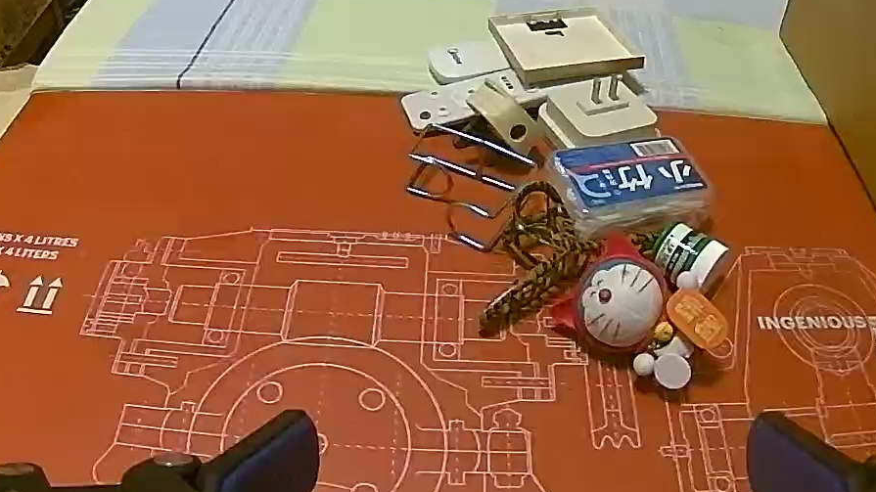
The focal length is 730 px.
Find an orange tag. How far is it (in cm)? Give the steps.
Position in the image: (702, 324)
Edges: (673, 294), (721, 342)
Span in pixels = sqrt((721 - 673)**2 + (342 - 294)**2) = 68 px
Actual span ~ 3.1 cm
Depth = focal length * actual span / span in pixels = 730 * 3.1 / 68 = 33.3 cm
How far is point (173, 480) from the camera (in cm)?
8.6
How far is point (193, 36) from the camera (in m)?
0.50
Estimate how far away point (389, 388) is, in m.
0.32
